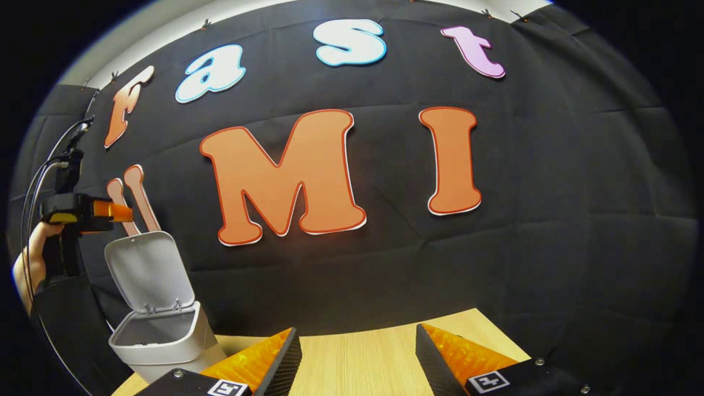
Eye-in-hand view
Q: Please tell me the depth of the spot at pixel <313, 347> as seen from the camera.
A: 17.4 inches
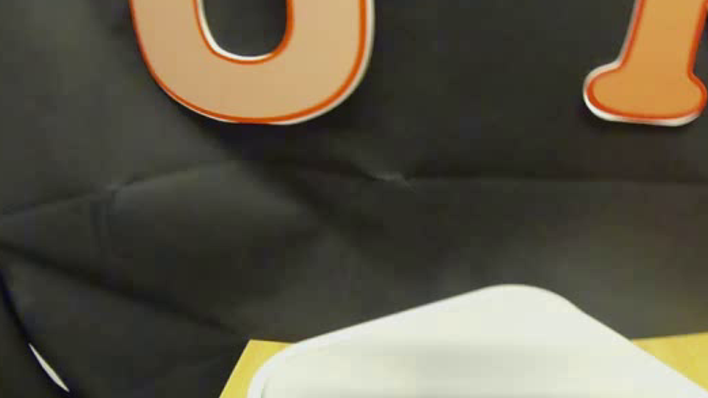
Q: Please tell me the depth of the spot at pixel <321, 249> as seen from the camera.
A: 21.6 inches
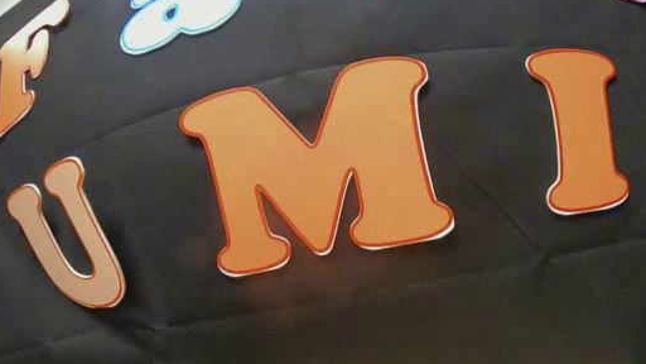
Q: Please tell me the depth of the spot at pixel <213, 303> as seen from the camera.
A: 20.7 inches
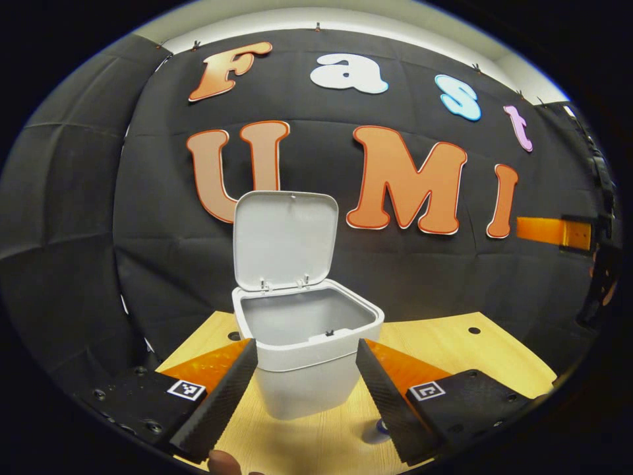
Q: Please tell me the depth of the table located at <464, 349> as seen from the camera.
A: 20.9 inches
